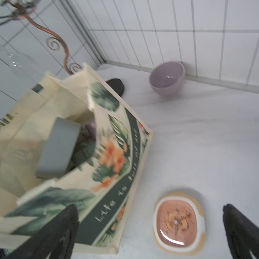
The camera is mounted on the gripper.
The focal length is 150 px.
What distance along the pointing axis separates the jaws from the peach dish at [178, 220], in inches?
4.7
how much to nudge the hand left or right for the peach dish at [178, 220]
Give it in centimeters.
right 5.1
